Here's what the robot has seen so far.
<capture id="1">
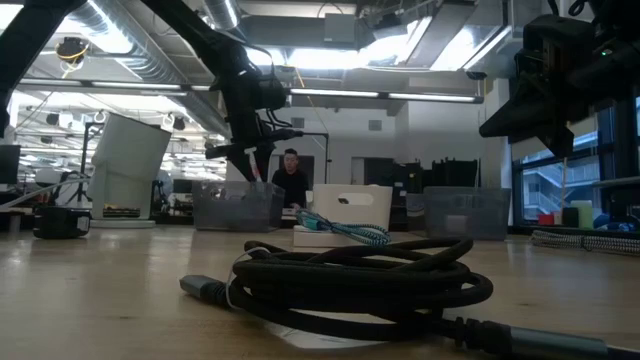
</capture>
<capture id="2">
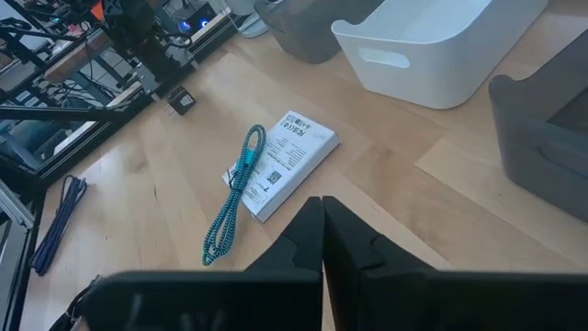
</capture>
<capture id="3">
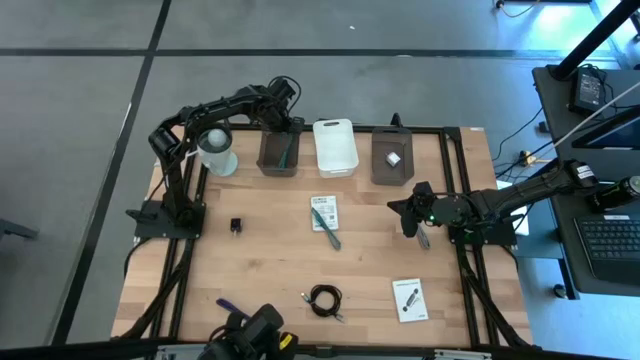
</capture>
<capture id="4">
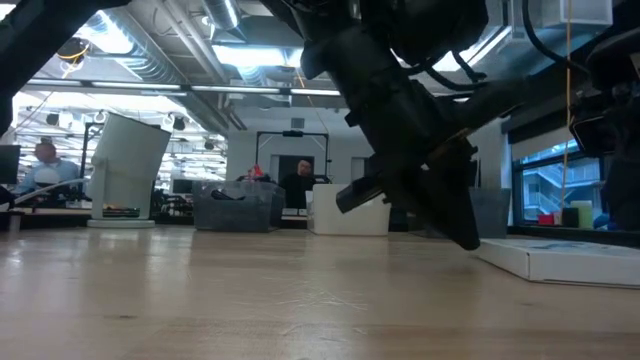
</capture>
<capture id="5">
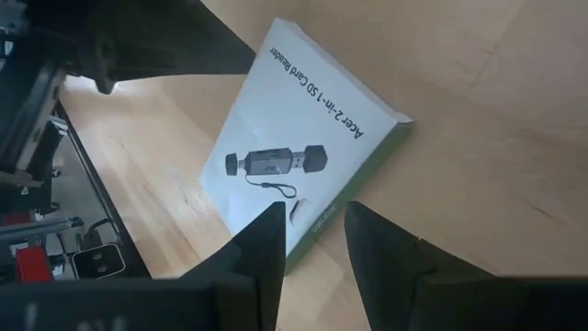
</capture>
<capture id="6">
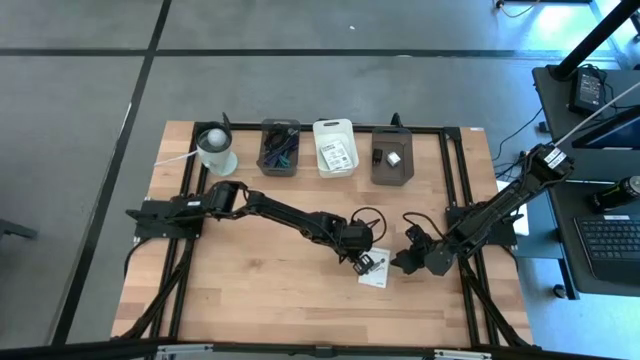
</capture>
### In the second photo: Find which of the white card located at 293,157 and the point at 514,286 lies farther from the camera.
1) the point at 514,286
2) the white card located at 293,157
2) the white card located at 293,157

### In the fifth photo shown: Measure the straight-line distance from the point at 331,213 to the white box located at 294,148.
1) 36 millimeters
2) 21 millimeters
1) 36 millimeters

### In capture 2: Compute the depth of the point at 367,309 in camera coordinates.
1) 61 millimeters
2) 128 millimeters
1) 61 millimeters

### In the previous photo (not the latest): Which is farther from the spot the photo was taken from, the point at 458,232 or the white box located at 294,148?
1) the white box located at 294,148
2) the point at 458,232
1) the white box located at 294,148

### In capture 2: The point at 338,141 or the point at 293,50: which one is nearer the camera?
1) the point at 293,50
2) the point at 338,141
2) the point at 338,141

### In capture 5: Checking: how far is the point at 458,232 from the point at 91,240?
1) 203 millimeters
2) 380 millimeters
2) 380 millimeters

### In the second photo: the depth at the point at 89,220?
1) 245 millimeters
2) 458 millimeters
2) 458 millimeters

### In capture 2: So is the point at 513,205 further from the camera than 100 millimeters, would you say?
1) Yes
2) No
1) Yes

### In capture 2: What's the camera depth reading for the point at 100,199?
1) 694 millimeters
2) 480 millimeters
2) 480 millimeters

